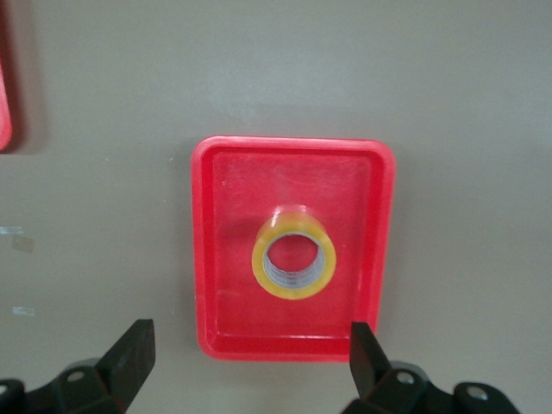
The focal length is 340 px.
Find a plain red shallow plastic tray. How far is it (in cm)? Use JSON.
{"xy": [246, 177], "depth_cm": 46.4}
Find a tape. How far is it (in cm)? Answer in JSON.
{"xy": [304, 284], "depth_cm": 46.1}
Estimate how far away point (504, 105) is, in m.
0.444
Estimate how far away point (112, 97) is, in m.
0.437
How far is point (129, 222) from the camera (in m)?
0.480
